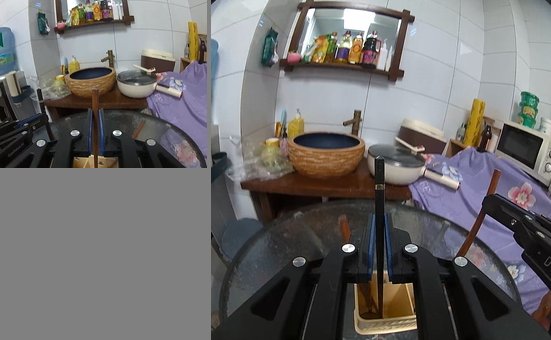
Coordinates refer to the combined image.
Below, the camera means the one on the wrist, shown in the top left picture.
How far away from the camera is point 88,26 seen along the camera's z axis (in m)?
0.956

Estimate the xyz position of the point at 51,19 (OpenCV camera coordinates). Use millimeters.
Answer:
(-514, -662, 892)

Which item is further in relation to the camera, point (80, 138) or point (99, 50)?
point (99, 50)

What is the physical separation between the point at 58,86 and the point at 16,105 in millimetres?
377

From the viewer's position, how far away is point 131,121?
0.514 metres

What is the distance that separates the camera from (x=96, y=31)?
3.169 feet

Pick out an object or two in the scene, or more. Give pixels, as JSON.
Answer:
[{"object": "glass table", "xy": [182, 139]}, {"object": "brown wooden chopstick", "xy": [95, 110]}]

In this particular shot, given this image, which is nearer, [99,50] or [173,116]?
[173,116]

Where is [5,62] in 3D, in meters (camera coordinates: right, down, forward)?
(-0.742, -0.163, 0.583)

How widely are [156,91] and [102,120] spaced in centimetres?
66.8

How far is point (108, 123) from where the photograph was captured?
9.4cm

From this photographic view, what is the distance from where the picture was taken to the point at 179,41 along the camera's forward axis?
870 mm

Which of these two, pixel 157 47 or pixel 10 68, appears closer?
pixel 10 68

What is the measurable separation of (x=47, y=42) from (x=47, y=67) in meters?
0.241

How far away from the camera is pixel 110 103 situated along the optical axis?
2.233 feet

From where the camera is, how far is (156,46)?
943 millimetres

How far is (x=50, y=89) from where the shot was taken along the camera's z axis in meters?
0.805

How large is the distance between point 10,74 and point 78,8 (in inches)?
31.20
